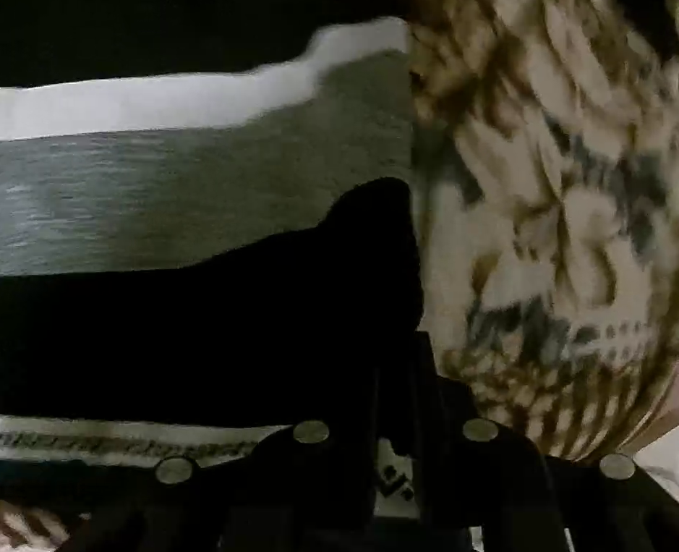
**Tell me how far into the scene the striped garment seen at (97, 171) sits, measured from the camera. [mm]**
198

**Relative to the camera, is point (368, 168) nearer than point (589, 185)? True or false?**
true

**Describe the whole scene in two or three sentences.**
A dark gripper with round, light-coloured fastener heads reaches in from the bottom of a dimly lit view. On the left is fabric with broad black, grey and white bands, and on the right is cream and brown fabric with a floral pattern.

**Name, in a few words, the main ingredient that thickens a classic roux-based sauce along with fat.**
Wheat flour

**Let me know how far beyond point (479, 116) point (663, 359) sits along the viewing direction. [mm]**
53

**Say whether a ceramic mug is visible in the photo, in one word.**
No

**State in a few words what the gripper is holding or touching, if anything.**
Apparently the striped fabric

